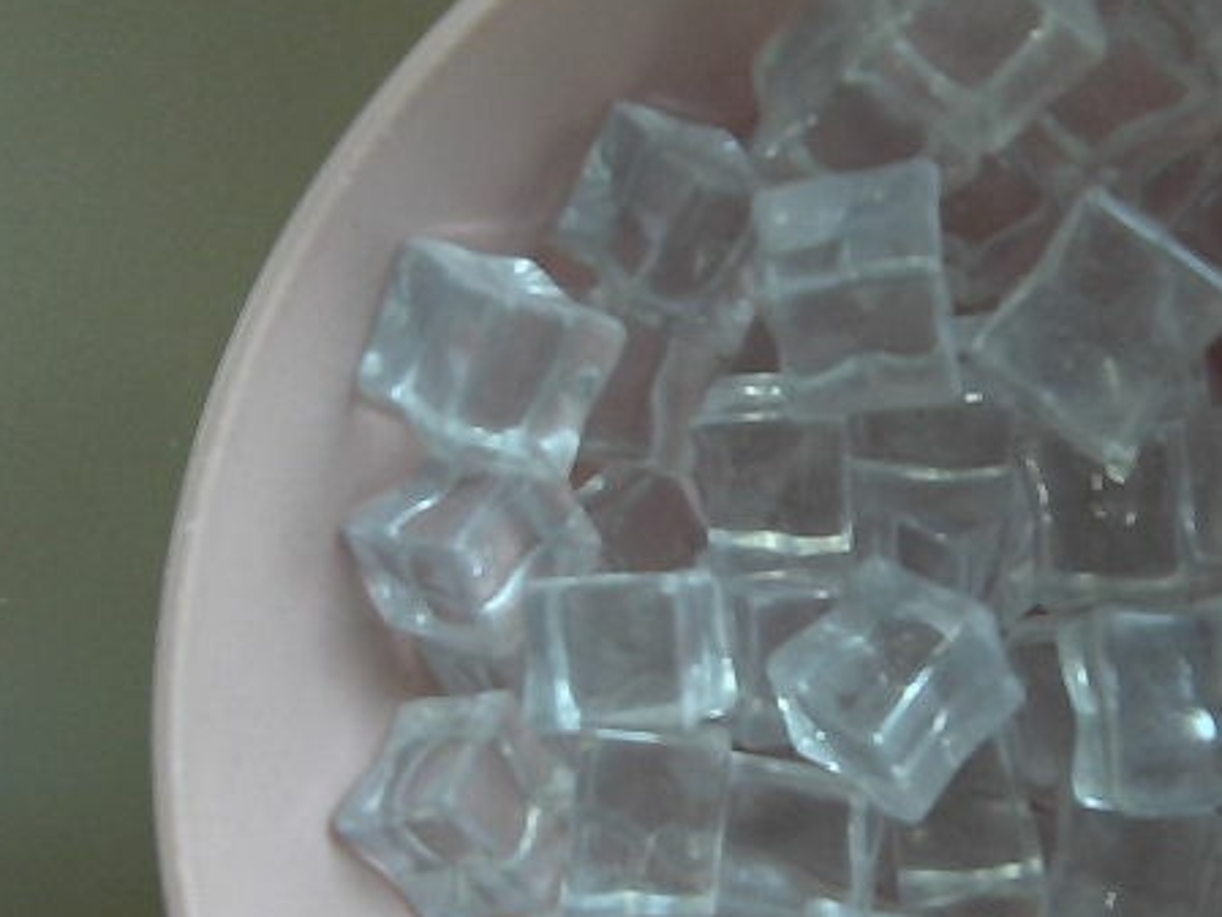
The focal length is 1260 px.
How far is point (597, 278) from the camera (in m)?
0.168
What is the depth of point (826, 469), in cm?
16.7
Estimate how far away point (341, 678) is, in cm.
16.2
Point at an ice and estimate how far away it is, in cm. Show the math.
Location: (485, 357)
Opposite edges: (377, 323), (594, 394)
Size in pixels = sqrt((594 - 377)^2 + (394 - 323)^2) = 228 px
True size ≈ 2.9 cm
Depth = focal length * true size / size in pixels = 1260 * 2.9 / 228 = 16.0 cm
